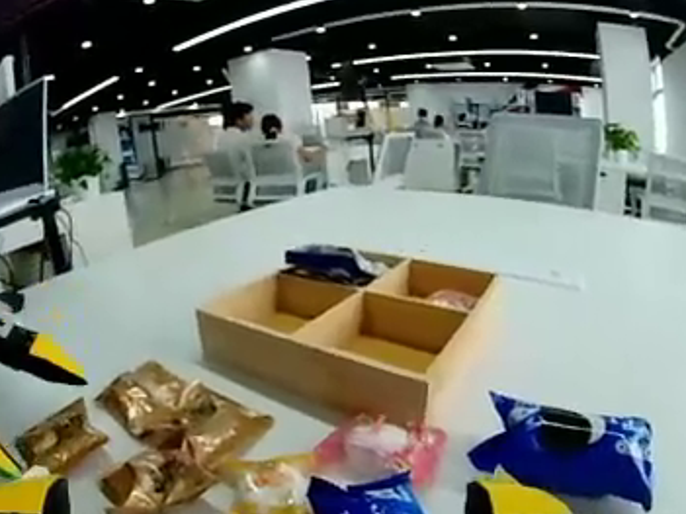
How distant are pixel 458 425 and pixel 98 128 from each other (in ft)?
18.839

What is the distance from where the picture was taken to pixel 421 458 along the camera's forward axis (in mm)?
203

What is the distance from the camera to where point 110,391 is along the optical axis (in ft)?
0.855

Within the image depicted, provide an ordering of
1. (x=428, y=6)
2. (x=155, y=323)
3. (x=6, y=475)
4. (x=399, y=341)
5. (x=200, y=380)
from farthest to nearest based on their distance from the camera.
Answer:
(x=428, y=6)
(x=155, y=323)
(x=399, y=341)
(x=200, y=380)
(x=6, y=475)

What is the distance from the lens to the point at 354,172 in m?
3.746

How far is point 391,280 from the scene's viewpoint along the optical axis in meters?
0.395

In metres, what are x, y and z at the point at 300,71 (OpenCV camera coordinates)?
(-0.509, -2.619, 5.363)

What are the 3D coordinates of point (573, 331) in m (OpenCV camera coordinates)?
(0.230, 0.065, 0.356)

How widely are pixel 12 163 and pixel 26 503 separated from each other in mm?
896

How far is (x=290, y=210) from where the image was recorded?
95.3 centimetres

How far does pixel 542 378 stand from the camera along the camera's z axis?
0.946ft

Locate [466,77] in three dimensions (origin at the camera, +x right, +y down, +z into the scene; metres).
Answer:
(1.864, -2.604, 5.416)

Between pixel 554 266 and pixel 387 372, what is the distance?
405 mm

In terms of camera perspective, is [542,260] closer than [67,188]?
Yes

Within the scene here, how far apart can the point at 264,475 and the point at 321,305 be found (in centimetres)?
20.7

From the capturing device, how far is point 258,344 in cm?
29.1

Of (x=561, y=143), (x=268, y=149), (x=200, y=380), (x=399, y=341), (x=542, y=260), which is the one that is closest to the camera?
(x=200, y=380)

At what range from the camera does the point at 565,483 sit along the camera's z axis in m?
0.171

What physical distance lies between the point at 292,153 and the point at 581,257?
2.871 metres

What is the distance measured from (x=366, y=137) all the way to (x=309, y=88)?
2.324 m

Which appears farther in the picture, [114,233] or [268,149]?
[268,149]

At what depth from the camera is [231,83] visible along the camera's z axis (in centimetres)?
509.7

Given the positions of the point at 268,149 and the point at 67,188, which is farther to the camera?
the point at 268,149
